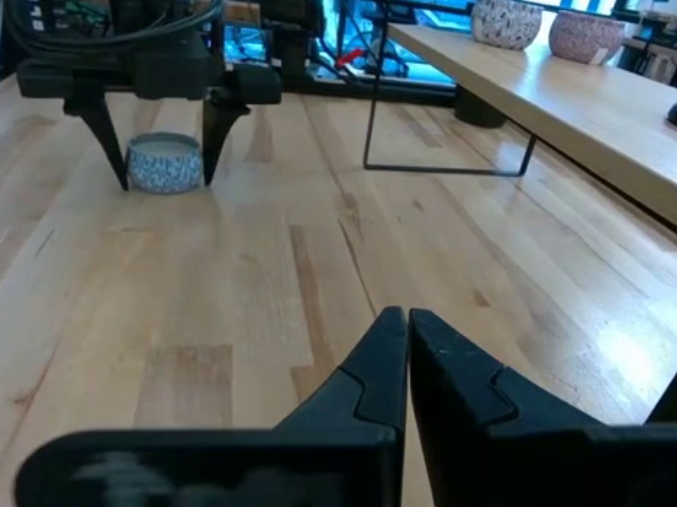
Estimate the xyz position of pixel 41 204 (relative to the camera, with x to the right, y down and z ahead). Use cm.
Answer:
(-22.2, -3.6, 36.8)

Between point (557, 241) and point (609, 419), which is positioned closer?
point (609, 419)

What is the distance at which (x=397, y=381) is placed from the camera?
7.0cm

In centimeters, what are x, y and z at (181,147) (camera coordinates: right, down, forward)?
(-13.2, -9.1, 41.2)

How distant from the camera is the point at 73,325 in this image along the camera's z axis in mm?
266

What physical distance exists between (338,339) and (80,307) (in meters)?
0.148

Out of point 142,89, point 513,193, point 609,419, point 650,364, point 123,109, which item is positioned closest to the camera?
point 609,419

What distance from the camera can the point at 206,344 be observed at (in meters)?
0.264

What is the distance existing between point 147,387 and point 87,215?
0.606 ft

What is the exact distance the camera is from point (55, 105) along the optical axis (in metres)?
0.553

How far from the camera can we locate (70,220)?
35.3 centimetres

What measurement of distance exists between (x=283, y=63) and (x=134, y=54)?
17.17 inches

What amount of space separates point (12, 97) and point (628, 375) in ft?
2.160

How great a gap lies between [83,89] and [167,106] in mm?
273

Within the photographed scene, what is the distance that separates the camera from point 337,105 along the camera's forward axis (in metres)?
0.708

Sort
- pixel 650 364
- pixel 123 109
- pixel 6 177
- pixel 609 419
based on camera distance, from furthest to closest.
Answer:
pixel 123 109 → pixel 6 177 → pixel 650 364 → pixel 609 419

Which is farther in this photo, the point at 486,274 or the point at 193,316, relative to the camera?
the point at 486,274

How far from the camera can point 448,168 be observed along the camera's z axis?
0.540m

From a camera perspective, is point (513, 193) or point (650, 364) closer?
point (650, 364)

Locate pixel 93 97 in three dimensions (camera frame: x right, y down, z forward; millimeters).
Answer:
(-173, -110, 346)

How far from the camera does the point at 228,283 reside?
12.33 inches

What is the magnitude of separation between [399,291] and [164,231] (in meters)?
0.178

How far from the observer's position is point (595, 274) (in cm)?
37.6
